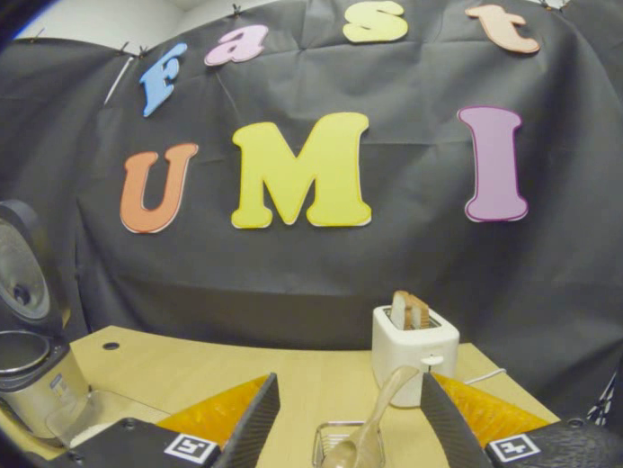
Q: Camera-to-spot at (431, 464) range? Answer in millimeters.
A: 244
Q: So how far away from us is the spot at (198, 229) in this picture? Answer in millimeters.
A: 789
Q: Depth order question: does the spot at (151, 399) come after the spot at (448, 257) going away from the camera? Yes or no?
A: No
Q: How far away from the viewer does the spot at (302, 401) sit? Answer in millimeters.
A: 457
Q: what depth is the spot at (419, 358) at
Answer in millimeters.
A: 387
